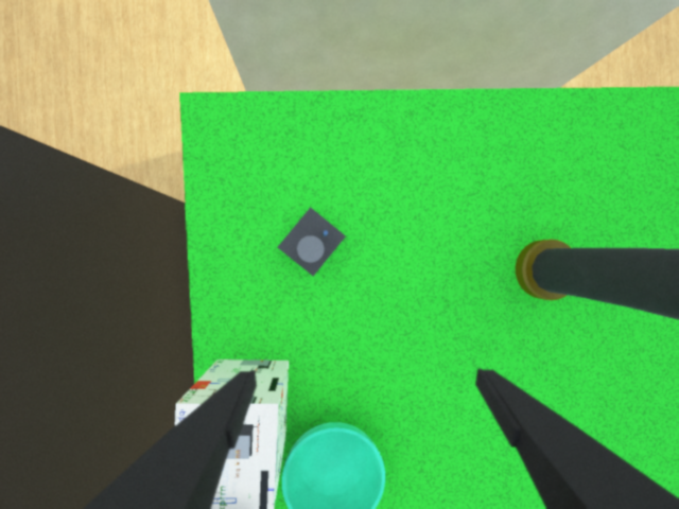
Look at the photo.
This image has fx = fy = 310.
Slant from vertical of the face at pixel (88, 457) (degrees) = 0
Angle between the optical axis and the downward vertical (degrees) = 5
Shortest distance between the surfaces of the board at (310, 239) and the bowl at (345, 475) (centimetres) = 19.7
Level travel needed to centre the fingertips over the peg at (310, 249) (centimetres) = 6.6
